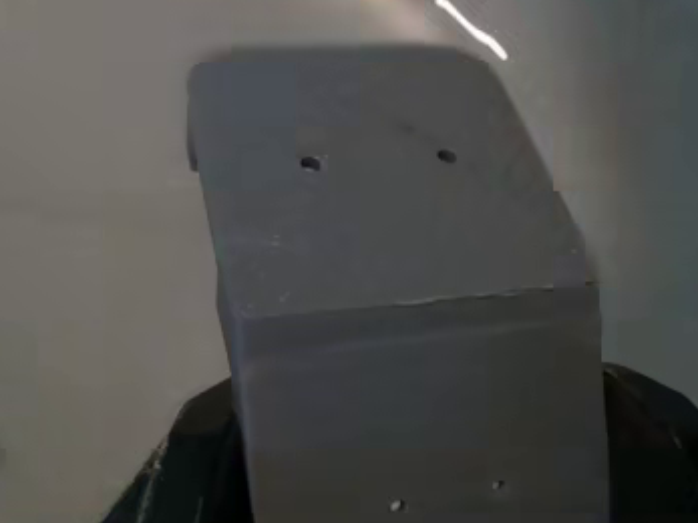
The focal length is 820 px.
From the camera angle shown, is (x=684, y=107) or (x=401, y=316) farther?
(x=684, y=107)

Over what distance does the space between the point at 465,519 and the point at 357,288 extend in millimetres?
30

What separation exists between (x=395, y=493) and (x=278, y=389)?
0.018 metres

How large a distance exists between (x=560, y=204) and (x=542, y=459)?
30 millimetres

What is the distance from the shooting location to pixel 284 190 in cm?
9.5

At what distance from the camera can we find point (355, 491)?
0.085 m

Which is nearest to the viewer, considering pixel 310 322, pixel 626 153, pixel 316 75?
pixel 310 322

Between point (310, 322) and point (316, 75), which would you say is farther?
point (316, 75)

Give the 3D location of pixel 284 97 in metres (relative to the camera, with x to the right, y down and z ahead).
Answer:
(-0.009, -0.022, 0.110)

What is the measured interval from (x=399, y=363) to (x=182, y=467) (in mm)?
24

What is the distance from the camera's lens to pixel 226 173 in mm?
96

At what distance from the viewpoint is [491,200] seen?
9.7 cm

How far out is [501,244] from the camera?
91mm

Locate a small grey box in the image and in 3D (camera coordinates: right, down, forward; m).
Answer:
(389, 351), at (0.004, 0.009, 0.083)

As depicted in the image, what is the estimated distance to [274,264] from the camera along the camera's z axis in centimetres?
8.5

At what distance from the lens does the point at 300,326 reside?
0.080 meters

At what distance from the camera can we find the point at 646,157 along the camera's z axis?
831 millimetres

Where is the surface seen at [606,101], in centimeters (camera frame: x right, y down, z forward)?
(27.0, -16.7, 85.6)
